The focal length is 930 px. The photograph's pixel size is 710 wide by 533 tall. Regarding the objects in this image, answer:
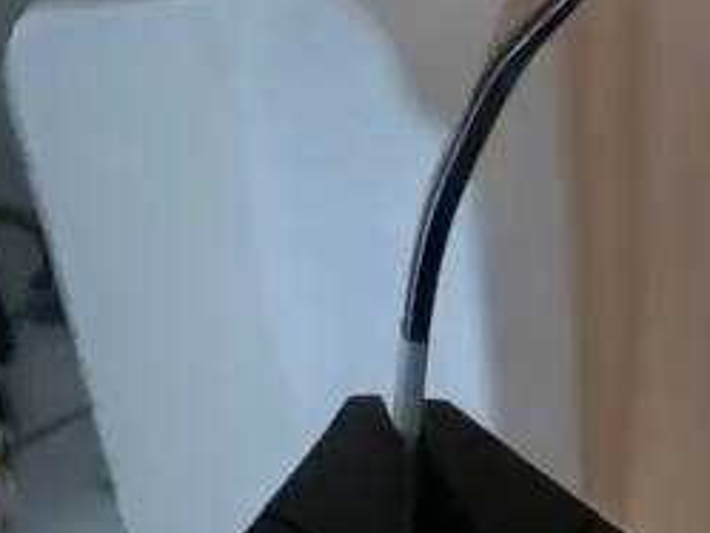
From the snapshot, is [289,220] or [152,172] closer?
[152,172]

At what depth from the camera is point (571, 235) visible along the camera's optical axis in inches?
9.99

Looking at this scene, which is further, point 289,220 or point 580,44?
point 289,220

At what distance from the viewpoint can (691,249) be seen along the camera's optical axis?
0.239 metres

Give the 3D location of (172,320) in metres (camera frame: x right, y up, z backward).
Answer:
(-0.062, -0.018, -0.311)

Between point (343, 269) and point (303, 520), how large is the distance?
24.1 cm

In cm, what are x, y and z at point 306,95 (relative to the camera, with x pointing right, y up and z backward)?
(-1.5, 5.4, -29.4)

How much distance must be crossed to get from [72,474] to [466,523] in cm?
254.3

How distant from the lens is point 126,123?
10.91 inches

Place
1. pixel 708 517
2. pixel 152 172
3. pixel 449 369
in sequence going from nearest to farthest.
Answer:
pixel 449 369
pixel 708 517
pixel 152 172

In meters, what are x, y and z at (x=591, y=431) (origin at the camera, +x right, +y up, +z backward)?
(0.071, -0.050, -0.278)

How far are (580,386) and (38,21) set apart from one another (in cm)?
18.4

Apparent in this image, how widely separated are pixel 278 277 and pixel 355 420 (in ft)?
0.785

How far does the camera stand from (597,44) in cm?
23.6

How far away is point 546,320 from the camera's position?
24.1cm

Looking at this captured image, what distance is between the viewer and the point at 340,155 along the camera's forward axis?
295 millimetres

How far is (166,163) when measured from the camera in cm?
29.3

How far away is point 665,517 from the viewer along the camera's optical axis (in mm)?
272

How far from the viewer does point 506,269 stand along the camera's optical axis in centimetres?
21.5

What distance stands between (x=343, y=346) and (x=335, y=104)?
84 mm

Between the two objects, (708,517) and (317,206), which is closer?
(708,517)

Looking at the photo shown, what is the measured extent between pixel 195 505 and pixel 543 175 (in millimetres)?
174

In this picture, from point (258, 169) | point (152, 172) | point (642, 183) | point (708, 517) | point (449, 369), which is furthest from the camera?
point (258, 169)
